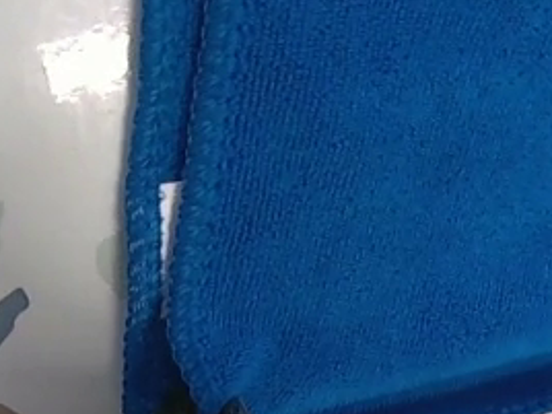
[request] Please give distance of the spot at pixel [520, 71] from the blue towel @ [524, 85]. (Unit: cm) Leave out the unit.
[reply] 0.3
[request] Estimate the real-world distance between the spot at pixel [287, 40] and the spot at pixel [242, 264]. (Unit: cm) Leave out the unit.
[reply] 3.8
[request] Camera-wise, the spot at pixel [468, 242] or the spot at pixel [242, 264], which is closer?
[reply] spot at pixel [242, 264]
